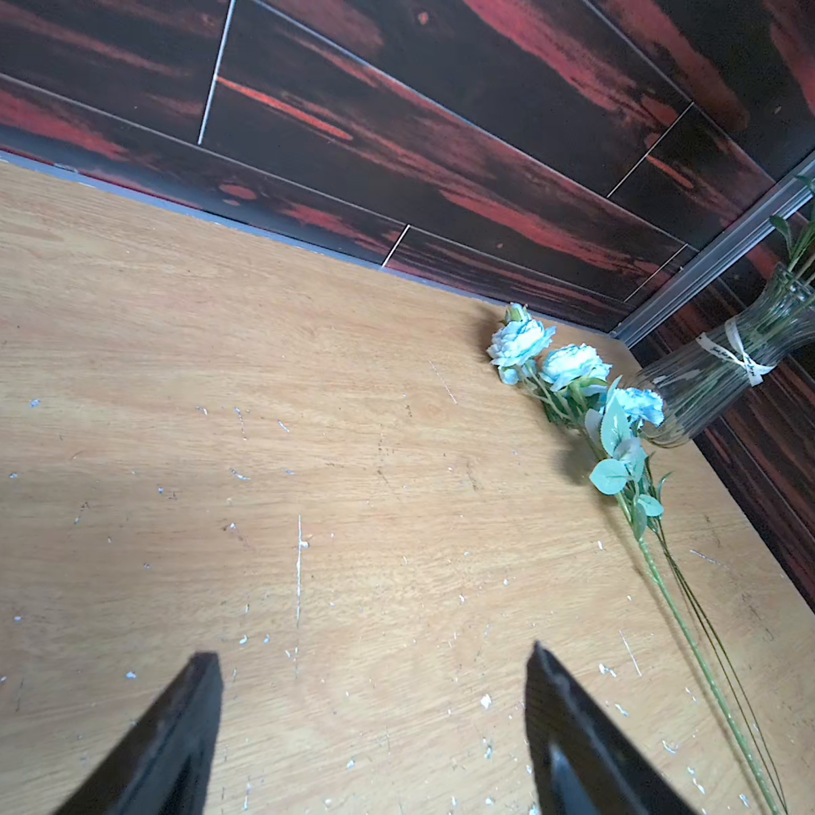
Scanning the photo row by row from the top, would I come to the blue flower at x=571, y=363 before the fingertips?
Yes.

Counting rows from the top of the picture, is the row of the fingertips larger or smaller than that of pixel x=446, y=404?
The row number is larger for the fingertips.

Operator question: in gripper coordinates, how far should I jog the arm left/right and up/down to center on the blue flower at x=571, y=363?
Go 0.215 m to the right and 0.082 m down.

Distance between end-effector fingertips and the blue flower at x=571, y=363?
My estimate: 0.444 m.

